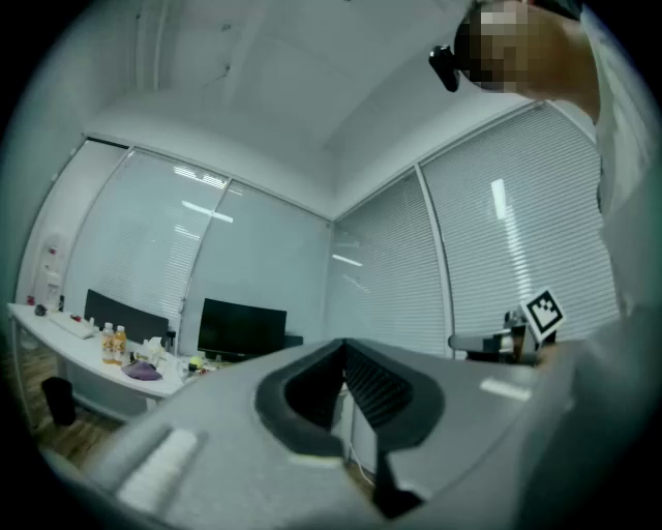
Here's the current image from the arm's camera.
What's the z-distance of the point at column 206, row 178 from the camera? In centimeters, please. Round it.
Maybe 108 centimeters.
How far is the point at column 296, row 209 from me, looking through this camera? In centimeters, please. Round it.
Approximately 162 centimeters.
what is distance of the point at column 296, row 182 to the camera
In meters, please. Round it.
Its depth is about 1.67 meters.
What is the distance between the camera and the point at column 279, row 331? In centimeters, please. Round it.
It's 108 centimeters away.
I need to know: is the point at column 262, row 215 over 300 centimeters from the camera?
nope
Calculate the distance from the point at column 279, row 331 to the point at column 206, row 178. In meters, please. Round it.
The distance is about 1.50 meters.
